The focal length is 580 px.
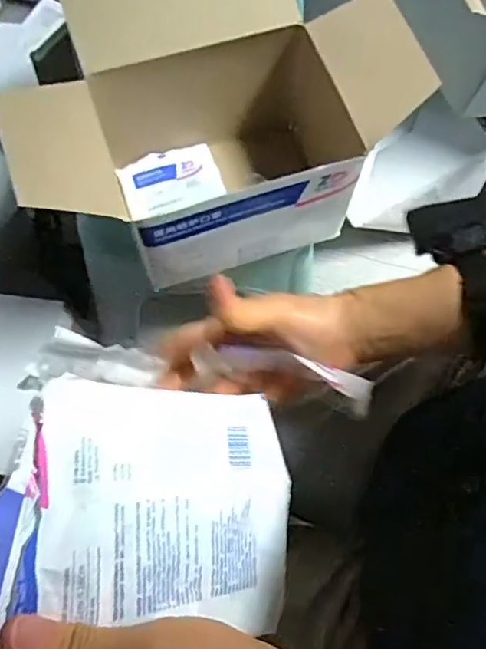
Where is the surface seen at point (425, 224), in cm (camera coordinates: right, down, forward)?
(32.6, -17.8, 103.1)

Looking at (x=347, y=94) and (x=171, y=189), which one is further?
(x=171, y=189)

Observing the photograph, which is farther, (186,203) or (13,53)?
(13,53)

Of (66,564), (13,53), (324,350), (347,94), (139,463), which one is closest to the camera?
(66,564)

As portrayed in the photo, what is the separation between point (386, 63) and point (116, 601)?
576 mm

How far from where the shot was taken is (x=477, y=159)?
0.932 meters

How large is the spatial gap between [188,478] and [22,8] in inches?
48.44

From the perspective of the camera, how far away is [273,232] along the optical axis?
69.6 centimetres

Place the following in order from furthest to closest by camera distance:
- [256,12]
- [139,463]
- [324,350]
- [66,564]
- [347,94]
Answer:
[256,12], [347,94], [324,350], [139,463], [66,564]

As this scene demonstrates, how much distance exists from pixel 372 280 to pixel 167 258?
1.820 feet

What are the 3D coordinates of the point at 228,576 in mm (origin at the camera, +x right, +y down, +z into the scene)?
(-7, 130, 298)

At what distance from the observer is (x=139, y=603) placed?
26.5cm

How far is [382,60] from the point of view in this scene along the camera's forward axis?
0.616 meters

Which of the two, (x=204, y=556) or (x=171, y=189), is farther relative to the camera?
(x=171, y=189)

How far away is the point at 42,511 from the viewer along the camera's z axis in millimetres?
254

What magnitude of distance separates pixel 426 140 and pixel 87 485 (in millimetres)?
851

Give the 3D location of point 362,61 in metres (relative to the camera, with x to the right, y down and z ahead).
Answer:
(0.126, -0.277, 0.615)

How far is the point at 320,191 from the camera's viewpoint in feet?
2.126

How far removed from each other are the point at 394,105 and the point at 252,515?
0.465 meters

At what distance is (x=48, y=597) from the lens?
0.245 m

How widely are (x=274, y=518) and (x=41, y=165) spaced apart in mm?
416

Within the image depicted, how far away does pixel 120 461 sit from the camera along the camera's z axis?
0.908ft

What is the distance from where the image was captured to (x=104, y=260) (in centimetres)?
79.4
